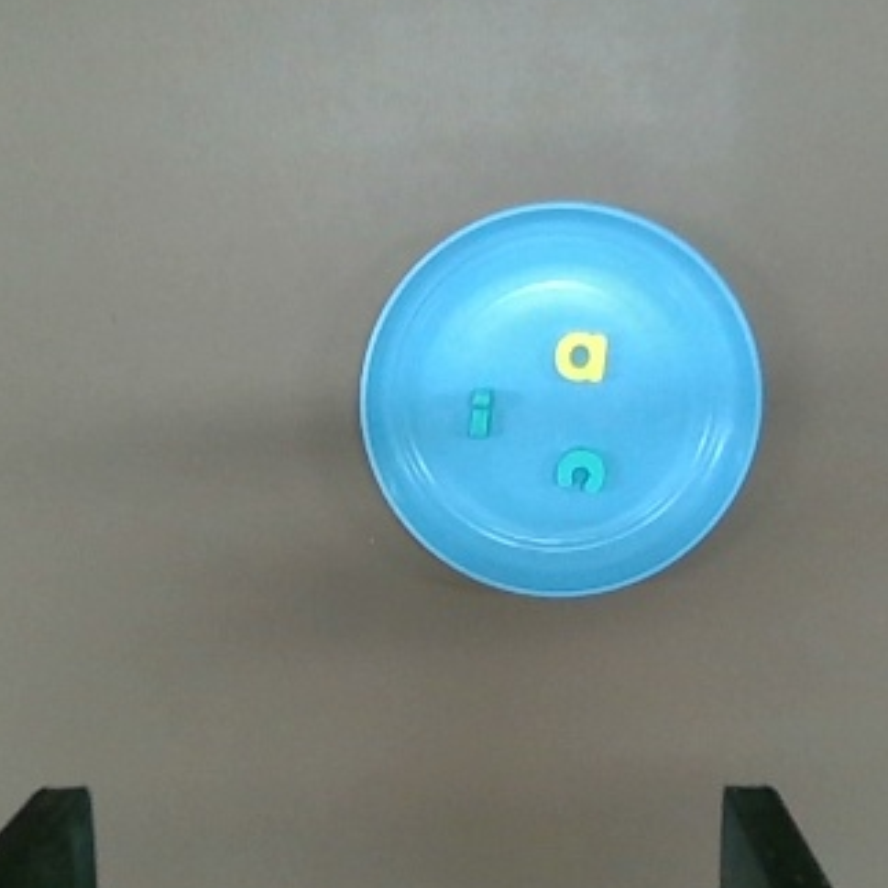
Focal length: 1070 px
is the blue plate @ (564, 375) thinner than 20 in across yes
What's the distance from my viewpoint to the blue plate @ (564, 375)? 0.543 m
